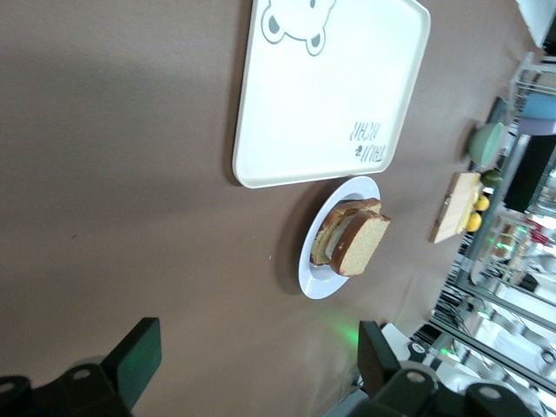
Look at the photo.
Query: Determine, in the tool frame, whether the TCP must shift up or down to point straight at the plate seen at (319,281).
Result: It's down in the gripper's frame.
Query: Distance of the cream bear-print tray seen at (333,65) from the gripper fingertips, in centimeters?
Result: My estimate: 37.1 centimeters.
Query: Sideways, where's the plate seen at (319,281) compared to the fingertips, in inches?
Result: My estimate is 2.9 inches right.
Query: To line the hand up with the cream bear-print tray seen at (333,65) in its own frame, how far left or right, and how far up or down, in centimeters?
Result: You'd move 7.7 centimeters right and 22.5 centimeters up.
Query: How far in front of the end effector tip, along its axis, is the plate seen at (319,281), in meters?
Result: 0.390 meters.
